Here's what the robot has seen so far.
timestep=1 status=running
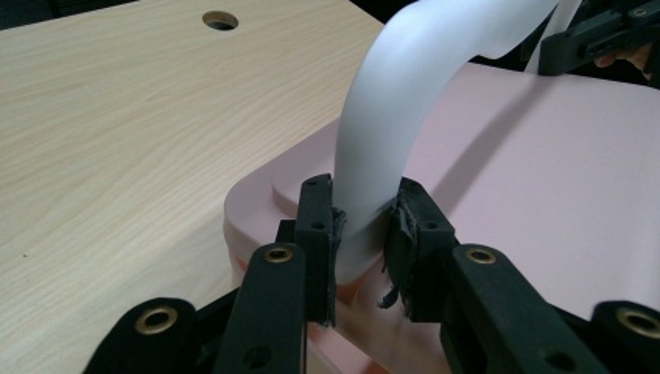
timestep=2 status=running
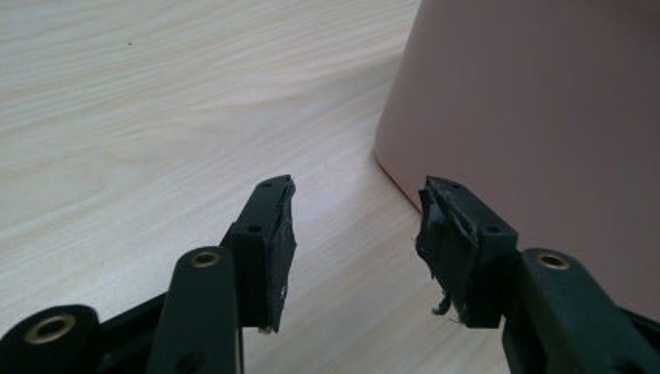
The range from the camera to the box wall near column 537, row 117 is 0.11 m.
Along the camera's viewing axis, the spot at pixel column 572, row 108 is 0.10 m out.
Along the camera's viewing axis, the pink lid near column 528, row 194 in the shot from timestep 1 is 0.14 m out.
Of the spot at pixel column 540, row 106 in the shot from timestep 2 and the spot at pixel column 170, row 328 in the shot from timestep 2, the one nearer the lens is the spot at pixel column 170, row 328 in the shot from timestep 2.
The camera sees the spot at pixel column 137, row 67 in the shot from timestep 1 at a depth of 0.39 m.
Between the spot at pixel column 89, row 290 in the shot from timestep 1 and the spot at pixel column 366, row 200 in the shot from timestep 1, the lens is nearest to the spot at pixel column 366, row 200 in the shot from timestep 1.
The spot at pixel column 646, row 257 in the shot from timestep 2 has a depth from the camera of 0.09 m.
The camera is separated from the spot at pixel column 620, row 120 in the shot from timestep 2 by 0.09 m.
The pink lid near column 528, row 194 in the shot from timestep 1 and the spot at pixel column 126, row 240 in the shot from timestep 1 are 0.29 m apart.
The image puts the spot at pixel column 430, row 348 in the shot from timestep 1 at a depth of 0.09 m.
